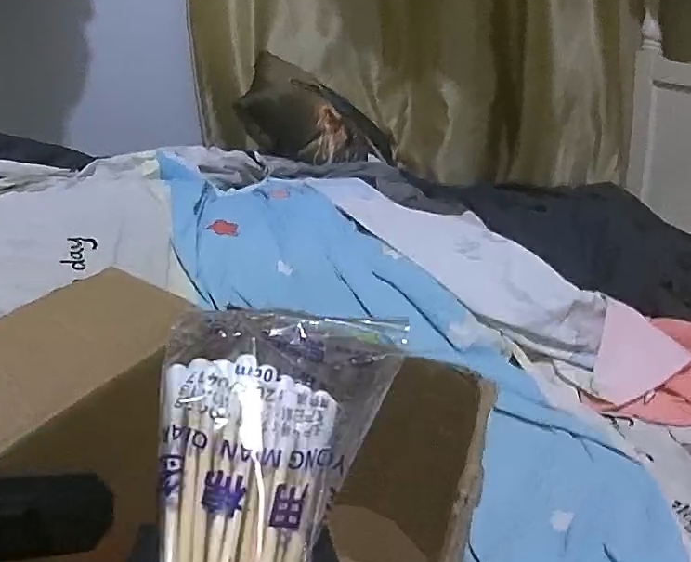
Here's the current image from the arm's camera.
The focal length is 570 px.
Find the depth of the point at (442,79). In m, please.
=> About 1.36m.
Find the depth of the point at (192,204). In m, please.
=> About 0.66m.
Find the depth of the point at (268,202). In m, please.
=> About 0.71m.
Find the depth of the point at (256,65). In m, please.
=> About 1.31m.
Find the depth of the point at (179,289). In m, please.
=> About 0.58m.
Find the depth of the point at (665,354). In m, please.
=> About 0.59m.
